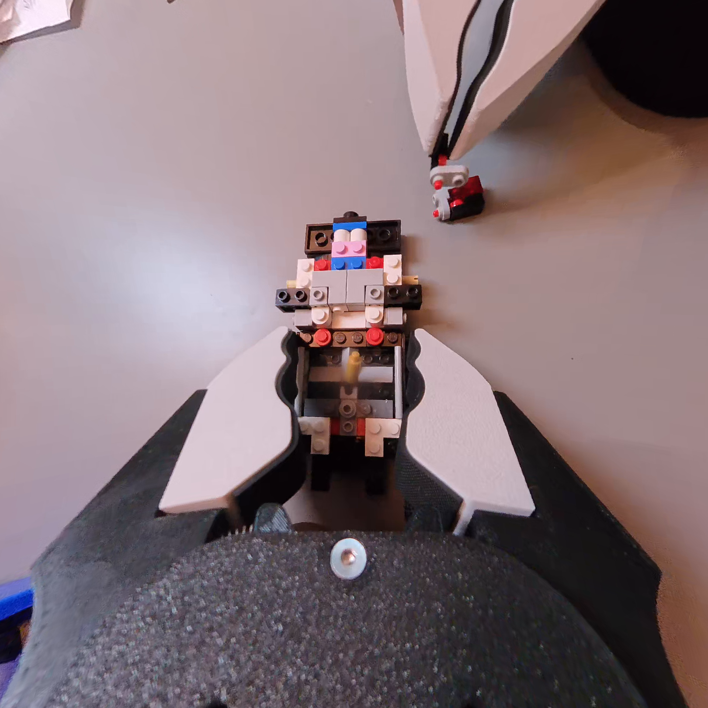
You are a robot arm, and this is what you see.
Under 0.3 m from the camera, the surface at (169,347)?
yes
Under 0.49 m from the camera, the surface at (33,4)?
yes
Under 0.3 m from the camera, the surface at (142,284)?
yes
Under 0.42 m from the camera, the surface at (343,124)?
yes
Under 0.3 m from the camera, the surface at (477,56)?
yes
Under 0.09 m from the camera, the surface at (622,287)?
no
